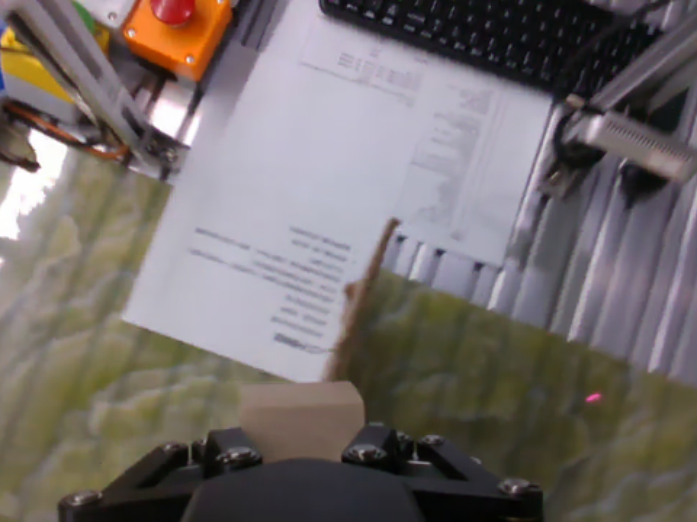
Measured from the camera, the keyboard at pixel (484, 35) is 26 inches away.
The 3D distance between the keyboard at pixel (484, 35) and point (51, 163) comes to 17 inches.
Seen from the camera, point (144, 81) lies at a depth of 25 inches.
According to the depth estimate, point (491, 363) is 25 inches from the camera.
